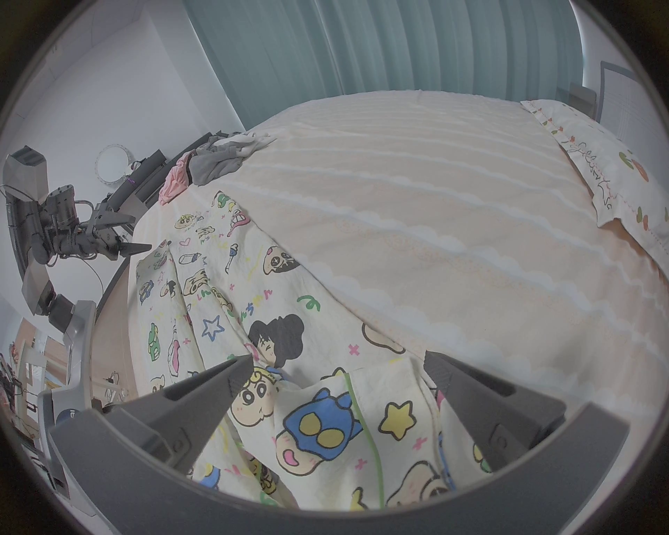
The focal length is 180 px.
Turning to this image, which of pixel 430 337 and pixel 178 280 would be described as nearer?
pixel 430 337

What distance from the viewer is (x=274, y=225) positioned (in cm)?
21.9

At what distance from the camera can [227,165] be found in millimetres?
443

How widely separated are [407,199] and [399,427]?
20.0 cm

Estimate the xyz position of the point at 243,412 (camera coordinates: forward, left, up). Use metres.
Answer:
(0.089, 0.059, -0.093)

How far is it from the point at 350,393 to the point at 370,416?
0.017m

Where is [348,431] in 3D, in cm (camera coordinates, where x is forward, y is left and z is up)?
(7.5, -0.8, -8.6)

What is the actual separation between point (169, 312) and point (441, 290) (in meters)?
0.278

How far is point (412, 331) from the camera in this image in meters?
0.113

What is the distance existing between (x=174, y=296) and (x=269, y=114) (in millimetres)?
2227

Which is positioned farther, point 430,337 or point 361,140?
point 361,140

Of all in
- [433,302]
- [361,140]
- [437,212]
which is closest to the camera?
[433,302]

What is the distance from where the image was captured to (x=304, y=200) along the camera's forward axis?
233 millimetres

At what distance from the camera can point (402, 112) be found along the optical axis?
1.295 ft

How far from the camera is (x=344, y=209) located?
0.655 feet

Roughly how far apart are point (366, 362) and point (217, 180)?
1.962 ft

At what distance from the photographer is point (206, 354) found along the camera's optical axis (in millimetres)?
121

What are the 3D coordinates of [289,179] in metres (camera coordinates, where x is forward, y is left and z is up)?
(0.284, 0.075, 0.151)

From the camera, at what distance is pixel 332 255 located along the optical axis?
0.548 feet

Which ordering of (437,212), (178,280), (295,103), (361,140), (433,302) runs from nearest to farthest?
(433,302) → (437,212) → (178,280) → (361,140) → (295,103)

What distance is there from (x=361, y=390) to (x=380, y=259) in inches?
3.95

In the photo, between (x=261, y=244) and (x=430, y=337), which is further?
(x=261, y=244)

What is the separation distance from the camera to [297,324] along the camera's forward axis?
129 millimetres
